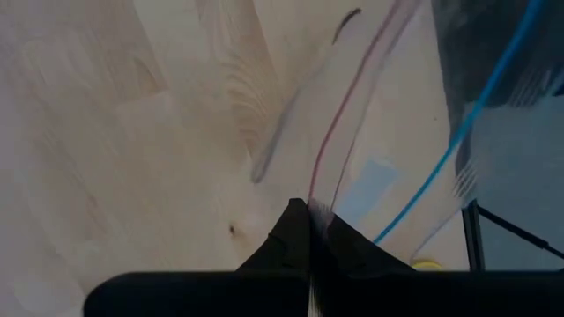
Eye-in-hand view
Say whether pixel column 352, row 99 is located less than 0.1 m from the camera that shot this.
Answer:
No.
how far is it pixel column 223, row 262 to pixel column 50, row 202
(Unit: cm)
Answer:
14.5 cm.
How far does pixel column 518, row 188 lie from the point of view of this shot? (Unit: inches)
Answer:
13.2 in.
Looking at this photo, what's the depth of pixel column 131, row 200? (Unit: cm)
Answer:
23.1 cm.
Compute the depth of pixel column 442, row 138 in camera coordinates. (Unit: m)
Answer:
0.294 m.
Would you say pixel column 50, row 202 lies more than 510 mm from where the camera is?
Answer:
No.
